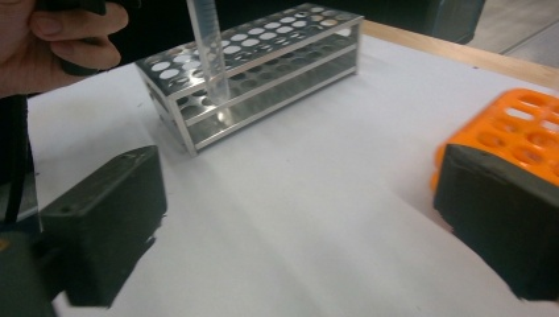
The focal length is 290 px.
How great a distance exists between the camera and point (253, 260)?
0.20 meters

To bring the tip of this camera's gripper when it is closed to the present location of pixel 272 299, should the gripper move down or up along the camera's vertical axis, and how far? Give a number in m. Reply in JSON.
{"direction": "down", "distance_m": 0.084}

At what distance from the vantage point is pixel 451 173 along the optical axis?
0.259 ft

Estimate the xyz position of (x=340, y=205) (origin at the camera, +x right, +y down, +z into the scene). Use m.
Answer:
(0.050, 0.038, 0.232)

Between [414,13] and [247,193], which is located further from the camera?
[414,13]

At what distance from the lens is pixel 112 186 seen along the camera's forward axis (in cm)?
6.6

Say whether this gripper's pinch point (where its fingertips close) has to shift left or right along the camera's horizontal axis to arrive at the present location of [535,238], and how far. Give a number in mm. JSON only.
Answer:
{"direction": "right", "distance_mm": 47}

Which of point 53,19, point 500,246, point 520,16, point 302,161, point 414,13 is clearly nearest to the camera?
point 500,246

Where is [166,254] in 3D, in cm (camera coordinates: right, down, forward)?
(-8.4, 7.2, 21.4)

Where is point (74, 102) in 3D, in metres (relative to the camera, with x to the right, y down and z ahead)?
(-0.290, -0.079, 0.403)

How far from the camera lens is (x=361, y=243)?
0.20 metres

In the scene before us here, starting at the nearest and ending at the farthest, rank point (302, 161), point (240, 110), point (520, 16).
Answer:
point (302, 161) < point (240, 110) < point (520, 16)

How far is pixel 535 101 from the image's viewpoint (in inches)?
9.10

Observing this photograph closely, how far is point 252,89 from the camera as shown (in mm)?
296

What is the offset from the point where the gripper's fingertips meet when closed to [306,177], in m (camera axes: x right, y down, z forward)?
(0.016, 0.011, 0.145)

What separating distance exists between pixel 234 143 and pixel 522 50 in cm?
225.4

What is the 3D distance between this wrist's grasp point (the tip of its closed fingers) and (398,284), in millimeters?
122

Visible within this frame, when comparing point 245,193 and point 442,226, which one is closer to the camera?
point 442,226

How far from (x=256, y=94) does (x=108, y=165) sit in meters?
0.24

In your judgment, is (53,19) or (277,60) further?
(277,60)

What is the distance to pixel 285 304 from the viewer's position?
18.0 centimetres

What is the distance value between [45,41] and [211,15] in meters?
0.14

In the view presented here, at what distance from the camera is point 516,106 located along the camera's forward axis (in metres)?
0.22

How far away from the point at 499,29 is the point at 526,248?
266.3 centimetres

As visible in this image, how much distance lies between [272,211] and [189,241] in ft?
0.22

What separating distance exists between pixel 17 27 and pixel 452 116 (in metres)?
0.38

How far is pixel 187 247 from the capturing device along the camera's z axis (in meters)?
0.22
